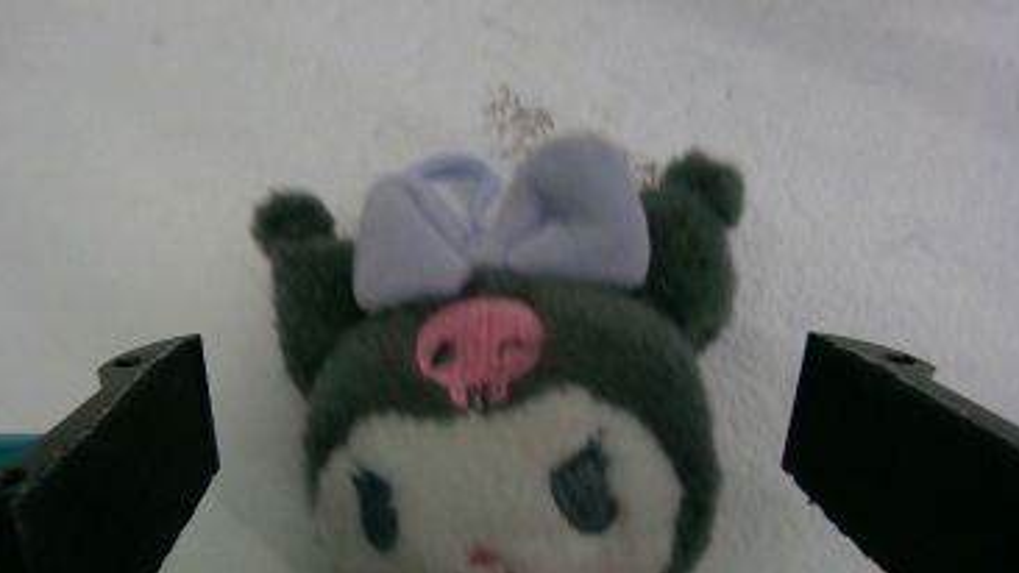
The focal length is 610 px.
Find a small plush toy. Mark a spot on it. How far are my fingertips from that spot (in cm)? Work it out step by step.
Where the fingertips would meet: pixel (481, 368), depth ~ 11.2 cm
Small plush toy: pixel (496, 329), depth ~ 8.5 cm
Forward = object depth - fingertip depth = 8.5 - 11.2 = -2.7 cm
Right of the fingertips ~ 0.0 cm
Down from the fingertips ~ -0.7 cm
Distance = sqrt(forward**2 + right**2 + down**2) = sqrt((-2.7)**2 + 0.0**2 + (-0.7)**2) = 2.8 cm
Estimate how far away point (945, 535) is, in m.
0.066
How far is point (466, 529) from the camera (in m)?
0.078
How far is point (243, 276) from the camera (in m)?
0.152
